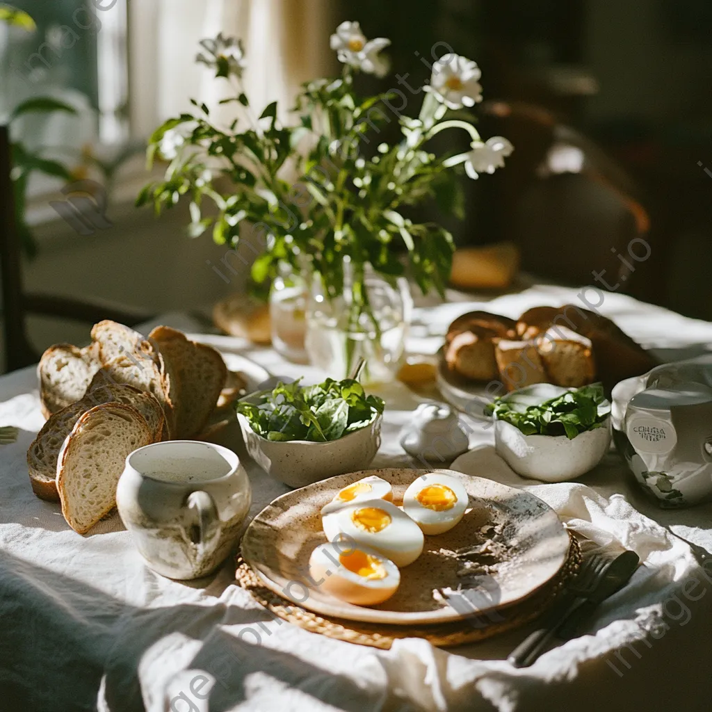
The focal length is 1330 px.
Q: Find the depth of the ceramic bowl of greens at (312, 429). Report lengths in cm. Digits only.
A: 120.0
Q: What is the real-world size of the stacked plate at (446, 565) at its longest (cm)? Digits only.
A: 26.1
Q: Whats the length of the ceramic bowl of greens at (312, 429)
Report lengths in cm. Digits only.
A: 12.5
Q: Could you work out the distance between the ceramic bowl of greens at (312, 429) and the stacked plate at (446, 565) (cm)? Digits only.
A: 19.9
